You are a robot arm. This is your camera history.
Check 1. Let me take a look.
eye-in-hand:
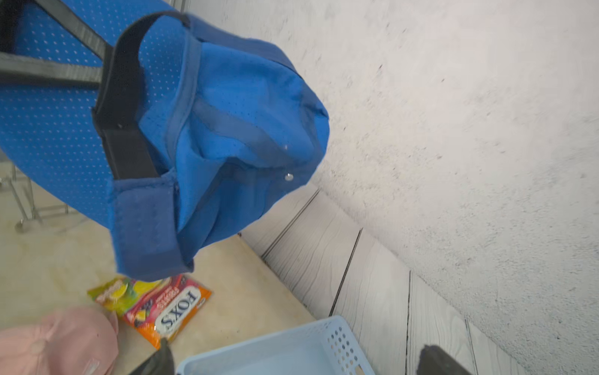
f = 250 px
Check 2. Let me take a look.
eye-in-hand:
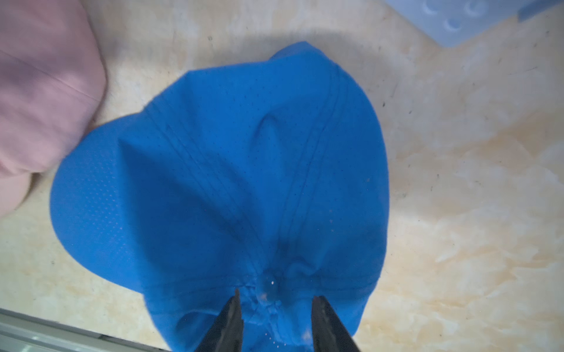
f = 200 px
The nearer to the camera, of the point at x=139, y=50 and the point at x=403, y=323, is the point at x=139, y=50.
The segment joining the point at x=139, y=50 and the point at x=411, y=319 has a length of twenty-nine centimetres.
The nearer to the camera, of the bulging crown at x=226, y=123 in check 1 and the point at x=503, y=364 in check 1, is the bulging crown at x=226, y=123 in check 1.
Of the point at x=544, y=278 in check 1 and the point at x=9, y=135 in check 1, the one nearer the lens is the point at x=9, y=135 in check 1.
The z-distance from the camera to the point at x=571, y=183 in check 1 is thirty-four centimetres.
